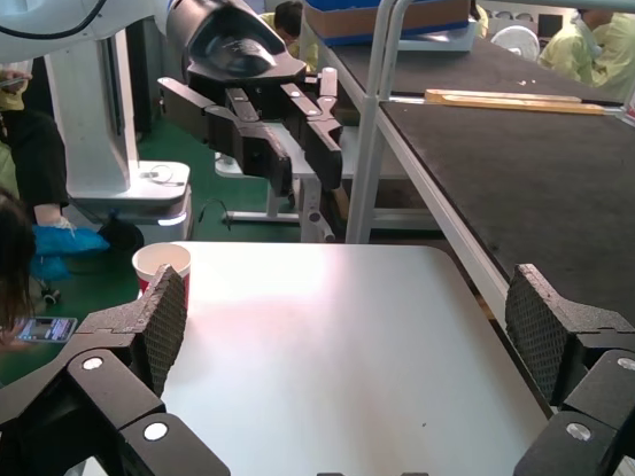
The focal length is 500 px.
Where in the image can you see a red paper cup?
(161, 262)

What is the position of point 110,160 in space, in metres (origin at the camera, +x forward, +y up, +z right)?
(2.005, 0.314, -0.831)

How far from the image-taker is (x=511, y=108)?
109.7cm

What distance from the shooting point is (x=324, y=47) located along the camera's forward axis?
169.7 cm

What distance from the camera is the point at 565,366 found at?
116 millimetres

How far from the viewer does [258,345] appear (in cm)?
72.4

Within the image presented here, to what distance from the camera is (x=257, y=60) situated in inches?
12.98

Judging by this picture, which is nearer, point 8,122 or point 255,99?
point 255,99

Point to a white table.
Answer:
[315,348]

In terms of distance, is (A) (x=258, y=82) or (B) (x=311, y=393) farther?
(B) (x=311, y=393)

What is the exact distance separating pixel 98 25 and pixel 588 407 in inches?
22.71

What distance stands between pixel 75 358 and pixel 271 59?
27.9cm

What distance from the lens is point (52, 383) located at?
0.314 feet

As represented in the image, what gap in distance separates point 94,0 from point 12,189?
4.487ft

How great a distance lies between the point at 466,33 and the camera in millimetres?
1622

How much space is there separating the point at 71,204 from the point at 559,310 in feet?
7.206

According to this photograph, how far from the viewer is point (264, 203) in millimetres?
2604

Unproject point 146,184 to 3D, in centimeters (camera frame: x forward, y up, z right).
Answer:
(216.5, 23.4, -74.2)

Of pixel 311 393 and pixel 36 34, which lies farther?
pixel 311 393
